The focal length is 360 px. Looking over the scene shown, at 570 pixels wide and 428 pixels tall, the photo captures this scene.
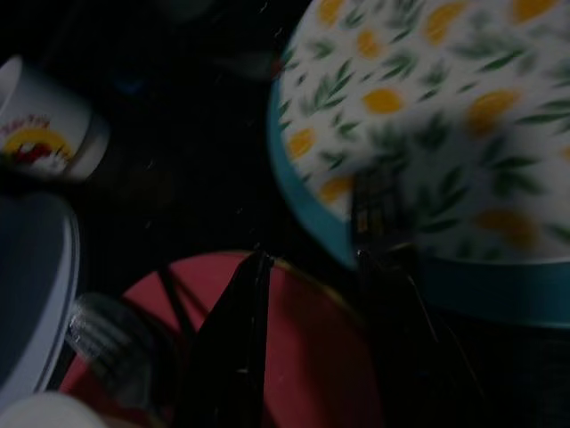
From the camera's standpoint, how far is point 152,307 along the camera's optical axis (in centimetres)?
19.1

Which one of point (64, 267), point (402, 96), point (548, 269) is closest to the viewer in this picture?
point (548, 269)

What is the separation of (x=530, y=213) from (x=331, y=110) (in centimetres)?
9.4

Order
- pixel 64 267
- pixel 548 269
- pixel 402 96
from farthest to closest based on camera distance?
pixel 64 267
pixel 402 96
pixel 548 269

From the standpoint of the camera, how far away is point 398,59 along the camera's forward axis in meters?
0.165

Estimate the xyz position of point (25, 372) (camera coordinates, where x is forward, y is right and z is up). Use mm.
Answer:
(229, -166, -101)

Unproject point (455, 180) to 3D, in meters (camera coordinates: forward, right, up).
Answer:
(0.135, 0.062, 0.012)

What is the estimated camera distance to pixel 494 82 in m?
0.138

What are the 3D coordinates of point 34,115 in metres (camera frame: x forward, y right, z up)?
(0.266, -0.187, 0.072)

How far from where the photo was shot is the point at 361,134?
162 millimetres

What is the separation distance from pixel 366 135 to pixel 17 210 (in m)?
0.291

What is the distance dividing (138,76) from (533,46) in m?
0.303

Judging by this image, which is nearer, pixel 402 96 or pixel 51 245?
pixel 402 96

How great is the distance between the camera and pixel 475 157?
13.4cm

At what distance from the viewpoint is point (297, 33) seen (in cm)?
20.2

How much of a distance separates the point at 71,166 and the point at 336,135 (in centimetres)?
23.8

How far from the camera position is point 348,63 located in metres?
0.178

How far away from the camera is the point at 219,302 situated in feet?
0.277

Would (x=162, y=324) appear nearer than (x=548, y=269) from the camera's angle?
No

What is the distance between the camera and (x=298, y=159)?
0.571ft

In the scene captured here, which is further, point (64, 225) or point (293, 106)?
point (64, 225)

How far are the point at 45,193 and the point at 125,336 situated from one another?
190 millimetres

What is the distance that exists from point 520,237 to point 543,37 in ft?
0.249
